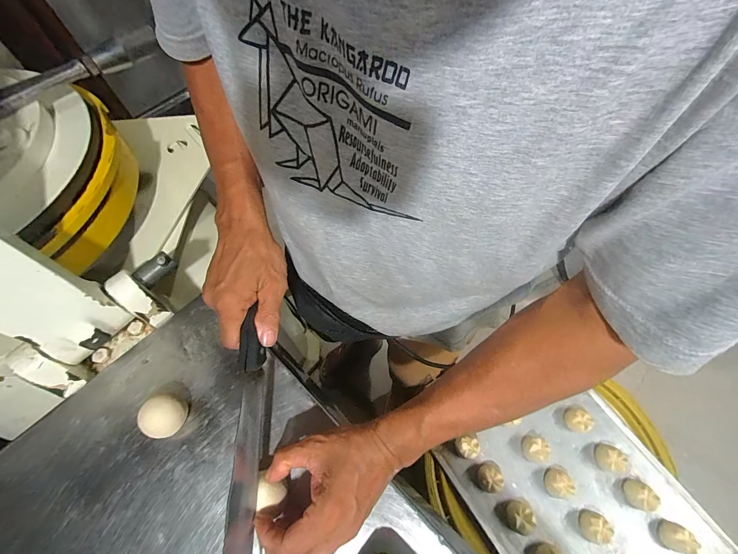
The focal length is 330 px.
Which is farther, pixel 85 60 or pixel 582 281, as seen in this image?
pixel 85 60

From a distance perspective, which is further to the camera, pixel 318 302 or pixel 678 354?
pixel 318 302

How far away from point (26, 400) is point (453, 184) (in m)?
0.667

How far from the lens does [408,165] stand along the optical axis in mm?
192

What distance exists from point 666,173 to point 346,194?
17.9 centimetres

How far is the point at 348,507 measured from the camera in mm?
278

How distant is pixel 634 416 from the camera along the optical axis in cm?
63.6

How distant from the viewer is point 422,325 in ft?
1.207

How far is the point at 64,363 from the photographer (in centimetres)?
38.8

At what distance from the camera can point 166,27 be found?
272 mm

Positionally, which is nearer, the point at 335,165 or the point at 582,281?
the point at 335,165

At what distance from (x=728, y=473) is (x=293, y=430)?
1.682 metres

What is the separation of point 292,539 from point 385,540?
10.1 centimetres

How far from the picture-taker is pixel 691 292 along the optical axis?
169 millimetres

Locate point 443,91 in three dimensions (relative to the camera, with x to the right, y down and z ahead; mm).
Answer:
(34, -84, 151)

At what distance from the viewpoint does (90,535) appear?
12.88 inches

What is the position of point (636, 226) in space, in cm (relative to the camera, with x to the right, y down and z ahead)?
(13.8, -2.6, 17.2)

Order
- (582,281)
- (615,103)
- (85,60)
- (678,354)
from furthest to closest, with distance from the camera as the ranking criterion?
1. (85,60)
2. (582,281)
3. (678,354)
4. (615,103)

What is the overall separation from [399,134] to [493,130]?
0.049 metres

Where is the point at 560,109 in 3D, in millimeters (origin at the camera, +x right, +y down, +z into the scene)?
(78, -68, 135)

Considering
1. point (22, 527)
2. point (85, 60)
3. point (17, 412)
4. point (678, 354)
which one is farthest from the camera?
point (17, 412)

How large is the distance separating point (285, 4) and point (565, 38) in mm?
131

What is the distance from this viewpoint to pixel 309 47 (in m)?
0.177
